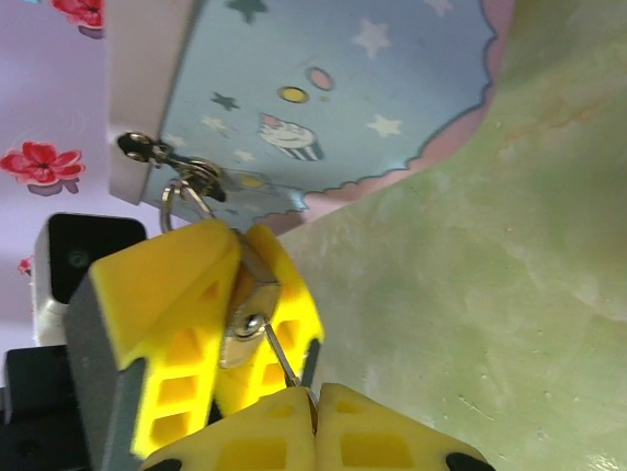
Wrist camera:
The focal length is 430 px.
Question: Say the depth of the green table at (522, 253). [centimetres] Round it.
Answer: 14

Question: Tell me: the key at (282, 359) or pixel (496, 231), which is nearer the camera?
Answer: key at (282, 359)

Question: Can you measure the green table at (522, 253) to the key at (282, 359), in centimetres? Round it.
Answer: 9

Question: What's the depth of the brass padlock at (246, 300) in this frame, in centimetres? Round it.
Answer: 10

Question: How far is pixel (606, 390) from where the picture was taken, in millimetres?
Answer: 117

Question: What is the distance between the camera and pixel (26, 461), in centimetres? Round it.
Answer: 12

